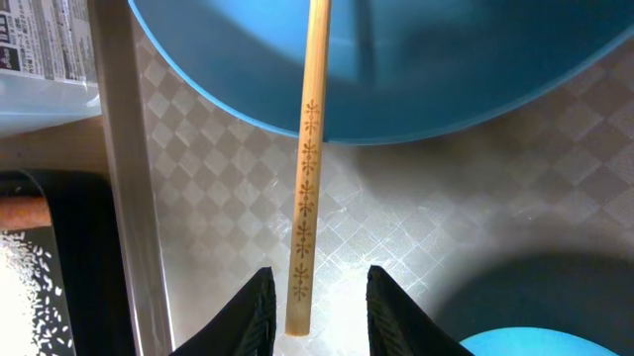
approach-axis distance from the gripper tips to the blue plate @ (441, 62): 67 mm
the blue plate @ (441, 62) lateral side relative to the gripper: right
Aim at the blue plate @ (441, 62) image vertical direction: up
